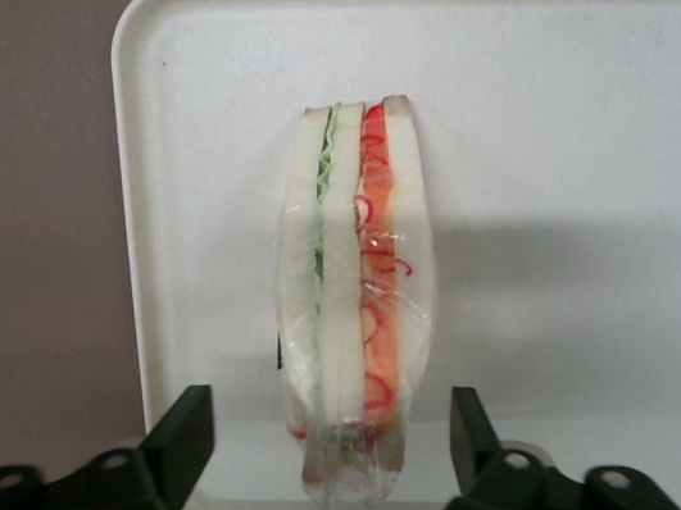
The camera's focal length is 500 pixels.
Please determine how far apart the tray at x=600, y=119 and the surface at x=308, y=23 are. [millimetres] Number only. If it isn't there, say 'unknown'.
134

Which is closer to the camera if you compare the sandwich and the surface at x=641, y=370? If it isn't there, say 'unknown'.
sandwich

